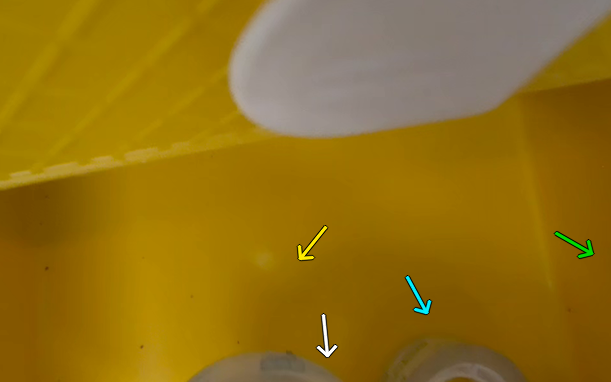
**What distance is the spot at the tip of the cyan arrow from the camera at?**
Around 15.1 cm.

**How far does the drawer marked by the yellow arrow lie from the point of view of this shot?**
Around 14.8 cm.

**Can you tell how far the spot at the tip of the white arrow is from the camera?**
Around 14.4 cm.

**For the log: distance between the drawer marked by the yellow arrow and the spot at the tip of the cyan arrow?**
Around 4.6 cm.

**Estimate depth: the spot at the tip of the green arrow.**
Around 14.5 cm.

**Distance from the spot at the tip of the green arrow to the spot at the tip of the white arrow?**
Around 8.7 cm.

